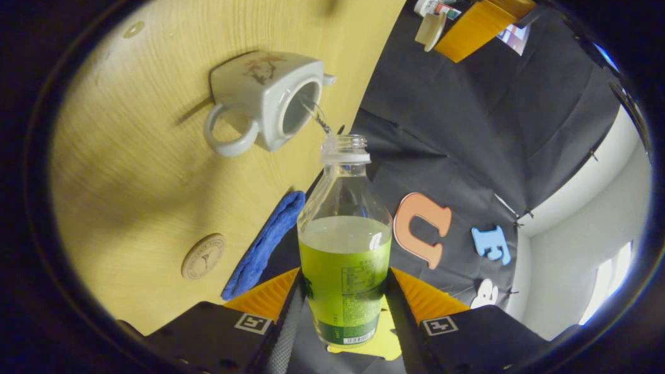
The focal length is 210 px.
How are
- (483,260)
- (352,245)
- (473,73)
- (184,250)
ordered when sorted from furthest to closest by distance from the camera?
(483,260)
(473,73)
(184,250)
(352,245)

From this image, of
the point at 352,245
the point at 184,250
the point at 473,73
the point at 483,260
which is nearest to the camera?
the point at 352,245

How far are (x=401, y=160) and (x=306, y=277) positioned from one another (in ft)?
2.842

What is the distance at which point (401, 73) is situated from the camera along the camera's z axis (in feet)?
2.295

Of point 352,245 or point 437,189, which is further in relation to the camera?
point 437,189

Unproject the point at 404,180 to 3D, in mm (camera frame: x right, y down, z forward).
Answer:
(314, -32, 841)

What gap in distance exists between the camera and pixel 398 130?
0.968 meters

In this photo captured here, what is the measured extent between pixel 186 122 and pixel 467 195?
1211 mm

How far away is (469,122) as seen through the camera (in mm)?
748

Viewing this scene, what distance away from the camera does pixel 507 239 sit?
0.941m

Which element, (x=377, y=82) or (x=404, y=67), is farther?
(x=377, y=82)

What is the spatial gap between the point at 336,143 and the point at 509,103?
1.213 meters

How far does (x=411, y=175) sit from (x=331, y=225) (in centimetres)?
84.5

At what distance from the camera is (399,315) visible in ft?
0.271

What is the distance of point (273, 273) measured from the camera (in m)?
0.560

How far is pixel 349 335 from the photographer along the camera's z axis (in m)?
0.107

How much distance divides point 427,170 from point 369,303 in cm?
94.1

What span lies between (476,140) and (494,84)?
0.406 metres

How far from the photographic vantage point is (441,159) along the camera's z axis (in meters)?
0.996

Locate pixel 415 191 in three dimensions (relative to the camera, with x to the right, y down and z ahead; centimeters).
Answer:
(36.5, 2.2, 83.3)

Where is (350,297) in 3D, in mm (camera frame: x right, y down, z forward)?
(9, 75, 103)

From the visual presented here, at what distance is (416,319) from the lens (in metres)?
0.066

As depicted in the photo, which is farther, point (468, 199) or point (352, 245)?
point (468, 199)
